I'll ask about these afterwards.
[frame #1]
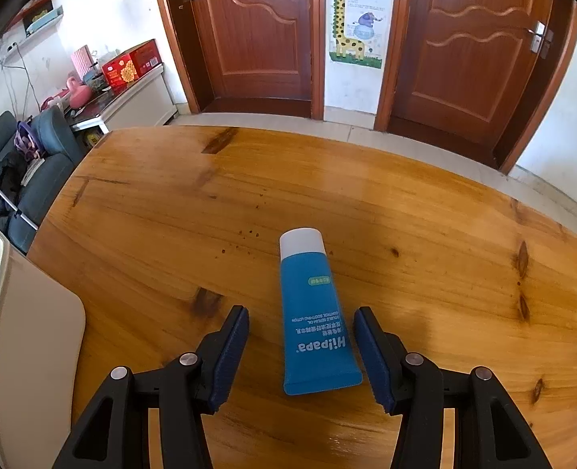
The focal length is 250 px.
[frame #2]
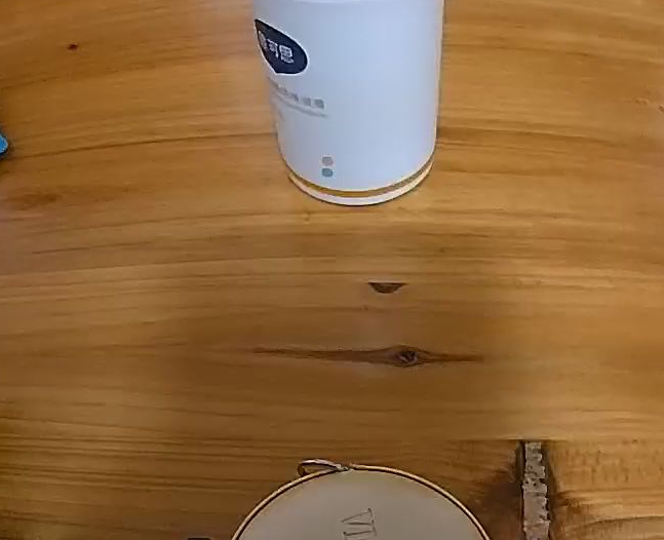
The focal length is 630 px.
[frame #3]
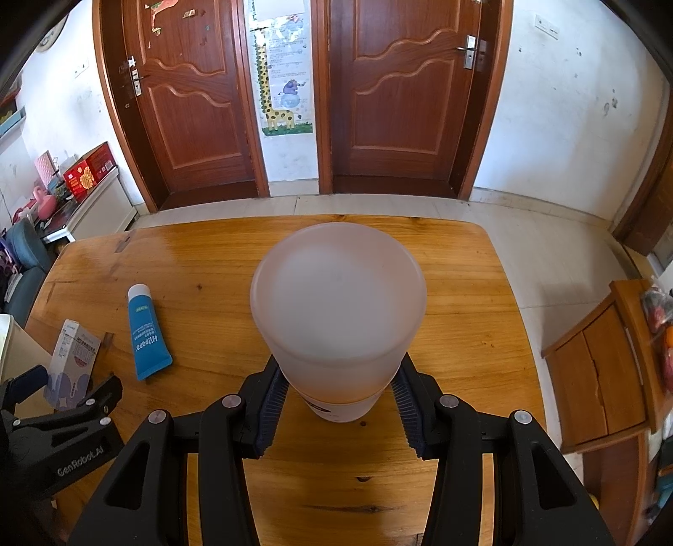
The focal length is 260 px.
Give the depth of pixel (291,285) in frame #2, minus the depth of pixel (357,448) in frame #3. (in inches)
1.4 inches.
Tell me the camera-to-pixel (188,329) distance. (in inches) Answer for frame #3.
6.9 inches.
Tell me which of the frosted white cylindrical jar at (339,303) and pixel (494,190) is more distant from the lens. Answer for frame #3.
Pixel (494,190).
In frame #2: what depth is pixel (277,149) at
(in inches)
7.8 inches.
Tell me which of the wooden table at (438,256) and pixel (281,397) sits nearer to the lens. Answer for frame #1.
Pixel (281,397).
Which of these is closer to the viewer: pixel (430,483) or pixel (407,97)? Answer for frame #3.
Pixel (430,483).
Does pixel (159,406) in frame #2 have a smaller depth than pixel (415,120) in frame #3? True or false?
True.
